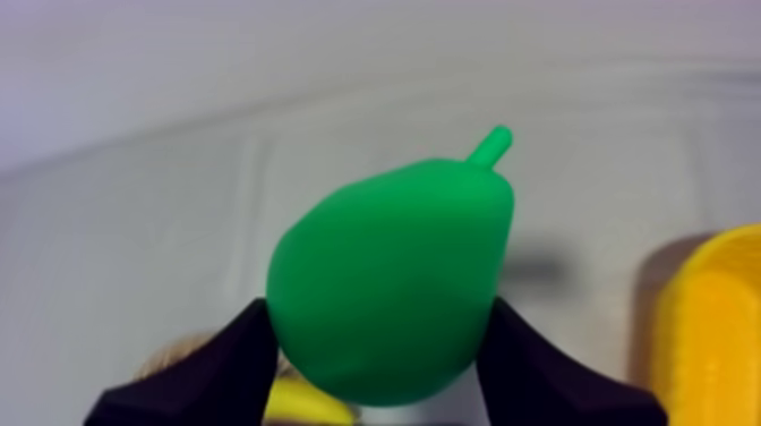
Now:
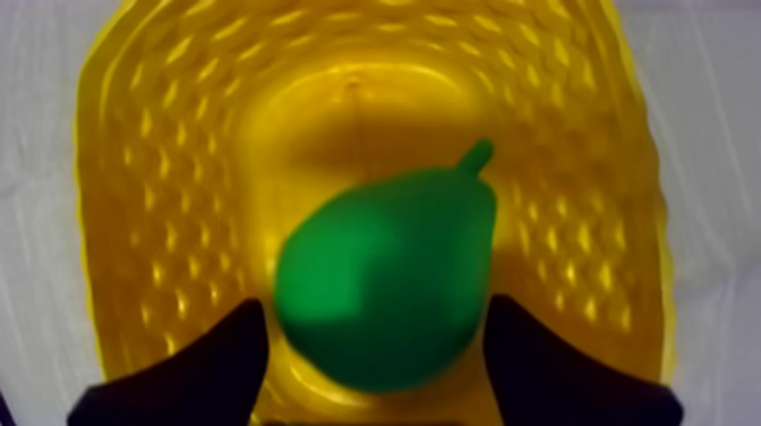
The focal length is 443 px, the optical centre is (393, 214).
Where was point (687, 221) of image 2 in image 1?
out of view
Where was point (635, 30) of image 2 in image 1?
out of view
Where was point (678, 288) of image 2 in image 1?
out of view
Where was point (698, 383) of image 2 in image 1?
out of view
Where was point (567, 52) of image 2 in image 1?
out of view
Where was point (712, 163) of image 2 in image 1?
out of view
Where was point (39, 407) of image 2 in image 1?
out of view
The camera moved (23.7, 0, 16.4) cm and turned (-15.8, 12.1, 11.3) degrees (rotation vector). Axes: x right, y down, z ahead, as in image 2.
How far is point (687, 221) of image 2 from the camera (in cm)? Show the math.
In image 1: out of view, so can't triangulate
Depth ≈ 21.6 cm
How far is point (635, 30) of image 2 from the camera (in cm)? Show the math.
In image 1: out of view, so can't triangulate
Depth ≈ 22.3 cm
